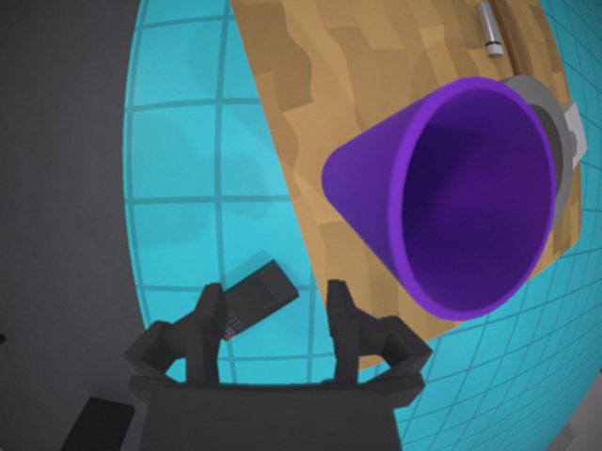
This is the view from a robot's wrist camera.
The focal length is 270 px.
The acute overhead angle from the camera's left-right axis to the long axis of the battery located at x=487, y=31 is 85°.
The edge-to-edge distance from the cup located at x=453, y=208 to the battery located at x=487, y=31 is 13.4 cm.
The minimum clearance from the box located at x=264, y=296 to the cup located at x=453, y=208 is 4.7 cm.
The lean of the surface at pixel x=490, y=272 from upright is 5°.
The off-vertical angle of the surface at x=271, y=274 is 89°.
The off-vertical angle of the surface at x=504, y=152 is 5°.
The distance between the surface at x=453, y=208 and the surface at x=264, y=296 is 11.6 cm.
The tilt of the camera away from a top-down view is 15°.
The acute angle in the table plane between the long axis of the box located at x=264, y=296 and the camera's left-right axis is 33°.
